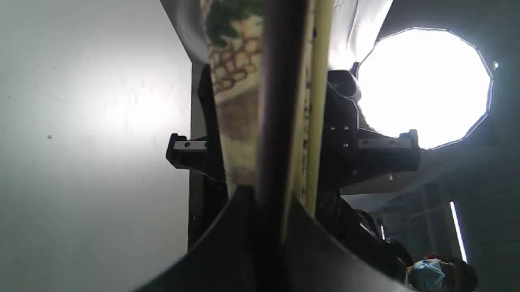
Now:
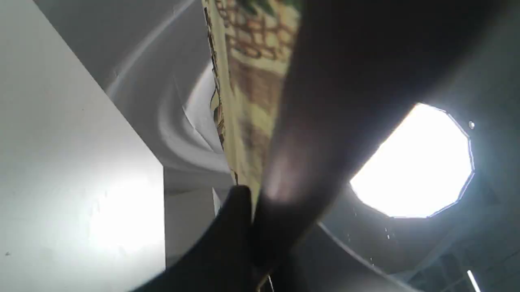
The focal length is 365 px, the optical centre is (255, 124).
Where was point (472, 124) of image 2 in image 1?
[495, 65]
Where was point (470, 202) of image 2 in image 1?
[470, 141]
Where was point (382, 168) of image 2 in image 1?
[396, 96]
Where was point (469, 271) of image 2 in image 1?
[451, 202]
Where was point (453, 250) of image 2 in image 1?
[440, 181]
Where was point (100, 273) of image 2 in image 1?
[135, 165]
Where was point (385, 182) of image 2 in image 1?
[395, 110]
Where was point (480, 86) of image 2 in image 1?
[517, 25]
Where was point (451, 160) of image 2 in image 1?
[468, 98]
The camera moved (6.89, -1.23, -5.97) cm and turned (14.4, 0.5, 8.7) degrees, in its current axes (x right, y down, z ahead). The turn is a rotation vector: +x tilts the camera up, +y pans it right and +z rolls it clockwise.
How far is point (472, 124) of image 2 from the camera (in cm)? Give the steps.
Same point in image 1: (495, 65)
Lens distortion: small
Without the rotation = (495, 65) rotated by (-14.4, -0.5, -8.7) degrees = (481, 123)
Disparity in x = 481 - 472 = 9 px, too small to triangulate
Depth ~ 373.4 cm
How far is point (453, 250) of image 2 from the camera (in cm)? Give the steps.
Same point in image 1: (440, 181)
Lens distortion: small
Without the rotation = (440, 181) rotated by (-14.4, -0.5, -8.7) degrees = (462, 249)
Disparity in x = 462 - 453 = 9 px, too small to triangulate
Depth ~ 470.8 cm
